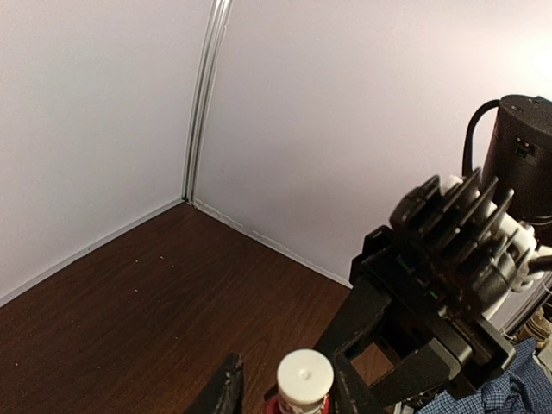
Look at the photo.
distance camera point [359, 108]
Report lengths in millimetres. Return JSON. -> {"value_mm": 573}
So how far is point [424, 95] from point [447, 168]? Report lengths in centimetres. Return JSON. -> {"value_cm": 15.7}
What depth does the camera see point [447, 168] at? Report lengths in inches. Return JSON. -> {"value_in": 20.9}
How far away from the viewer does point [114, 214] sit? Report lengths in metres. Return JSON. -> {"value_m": 0.628}
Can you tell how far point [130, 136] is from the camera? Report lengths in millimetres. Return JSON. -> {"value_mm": 582}
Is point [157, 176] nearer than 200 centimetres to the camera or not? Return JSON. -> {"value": true}
